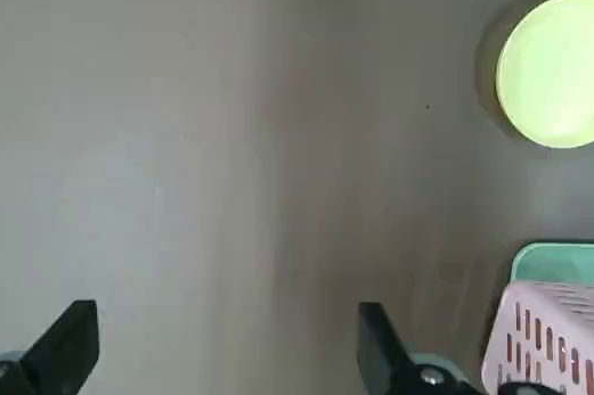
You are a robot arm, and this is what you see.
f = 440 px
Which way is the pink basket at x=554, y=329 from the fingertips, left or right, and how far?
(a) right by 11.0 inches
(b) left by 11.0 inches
a
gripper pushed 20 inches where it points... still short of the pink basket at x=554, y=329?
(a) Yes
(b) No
b
